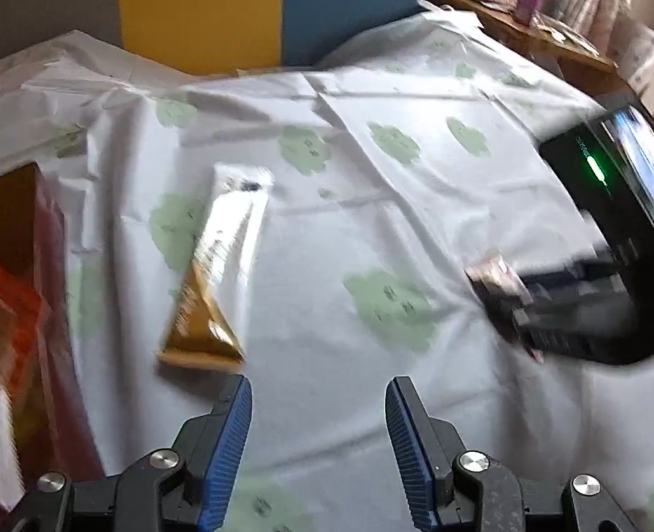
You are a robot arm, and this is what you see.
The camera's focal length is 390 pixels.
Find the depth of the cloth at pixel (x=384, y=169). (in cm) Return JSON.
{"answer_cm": 32.6}
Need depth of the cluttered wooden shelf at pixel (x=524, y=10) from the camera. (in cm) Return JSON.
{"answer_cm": 82.7}
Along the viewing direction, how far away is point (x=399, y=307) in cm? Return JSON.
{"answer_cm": 23.8}
